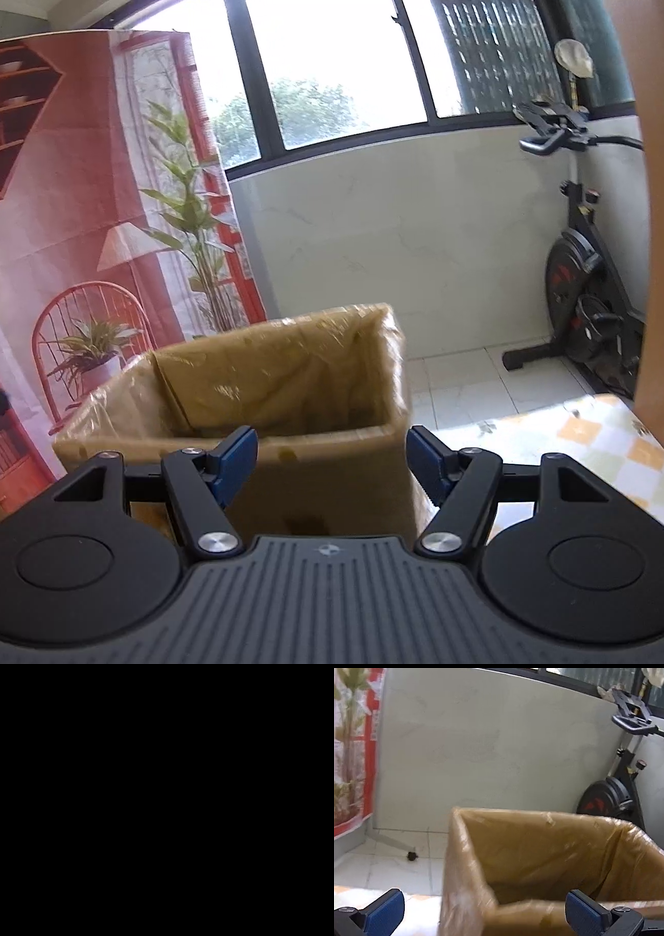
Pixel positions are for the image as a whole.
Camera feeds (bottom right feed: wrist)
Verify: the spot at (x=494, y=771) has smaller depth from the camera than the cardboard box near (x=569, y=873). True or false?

False.

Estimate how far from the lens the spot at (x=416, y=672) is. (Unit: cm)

141.3

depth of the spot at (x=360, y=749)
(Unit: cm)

119.2

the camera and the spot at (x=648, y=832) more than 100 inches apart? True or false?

False.

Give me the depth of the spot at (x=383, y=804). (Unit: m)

1.620

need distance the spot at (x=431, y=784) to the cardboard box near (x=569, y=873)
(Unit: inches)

52.0

